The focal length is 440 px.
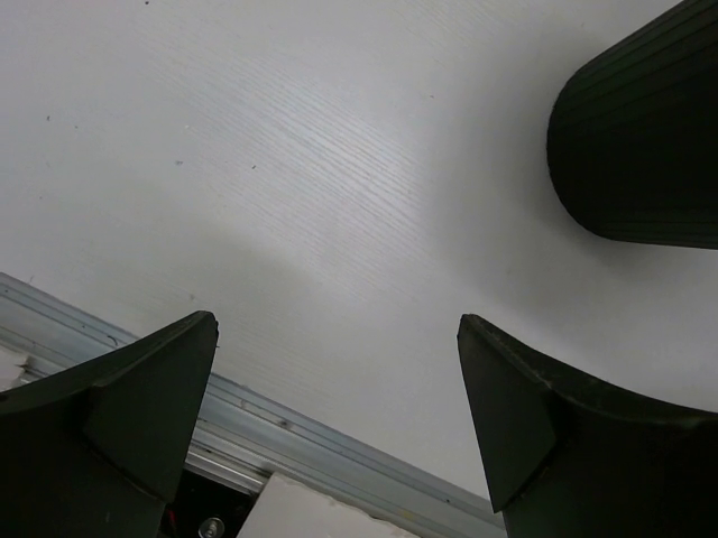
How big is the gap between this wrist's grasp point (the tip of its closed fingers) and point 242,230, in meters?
0.222

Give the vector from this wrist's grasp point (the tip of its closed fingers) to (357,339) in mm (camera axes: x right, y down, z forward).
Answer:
(11, 40, 228)

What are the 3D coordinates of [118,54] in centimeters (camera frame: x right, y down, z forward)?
(-17.1, -16.2, 32.2)

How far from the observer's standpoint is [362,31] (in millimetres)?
362

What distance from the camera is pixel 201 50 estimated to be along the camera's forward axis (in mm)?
335

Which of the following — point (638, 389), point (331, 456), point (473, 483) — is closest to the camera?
point (331, 456)

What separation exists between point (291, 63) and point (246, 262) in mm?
164

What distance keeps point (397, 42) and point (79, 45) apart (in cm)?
24.4

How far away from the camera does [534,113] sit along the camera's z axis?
0.402 metres

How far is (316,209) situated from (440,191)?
0.363 feet

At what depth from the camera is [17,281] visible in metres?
0.317

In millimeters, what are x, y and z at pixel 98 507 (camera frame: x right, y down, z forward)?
(-48, 45, 83)

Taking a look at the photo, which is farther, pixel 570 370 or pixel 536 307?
pixel 536 307

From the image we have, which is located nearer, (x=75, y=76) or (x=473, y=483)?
(x=75, y=76)

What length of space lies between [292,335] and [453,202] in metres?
0.182

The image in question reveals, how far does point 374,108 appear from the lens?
0.368 m

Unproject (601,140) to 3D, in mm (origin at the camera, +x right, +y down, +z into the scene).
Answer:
(199, -105, 345)

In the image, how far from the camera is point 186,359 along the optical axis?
0.126m

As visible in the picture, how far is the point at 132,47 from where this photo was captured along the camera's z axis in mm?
324

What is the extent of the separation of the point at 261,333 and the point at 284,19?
0.826 feet

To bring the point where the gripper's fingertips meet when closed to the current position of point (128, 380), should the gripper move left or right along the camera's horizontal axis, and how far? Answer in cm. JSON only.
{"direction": "left", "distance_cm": 4.2}

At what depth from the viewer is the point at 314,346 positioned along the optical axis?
0.370 m

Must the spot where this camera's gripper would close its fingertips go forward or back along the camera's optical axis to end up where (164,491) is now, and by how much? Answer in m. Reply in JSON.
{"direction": "back", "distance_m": 0.037}

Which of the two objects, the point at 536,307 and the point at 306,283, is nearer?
the point at 306,283

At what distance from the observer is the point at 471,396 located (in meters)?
0.132

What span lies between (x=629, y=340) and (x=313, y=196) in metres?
0.350

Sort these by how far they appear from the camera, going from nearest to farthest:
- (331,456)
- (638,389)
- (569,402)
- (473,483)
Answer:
(569,402) → (331,456) → (473,483) → (638,389)
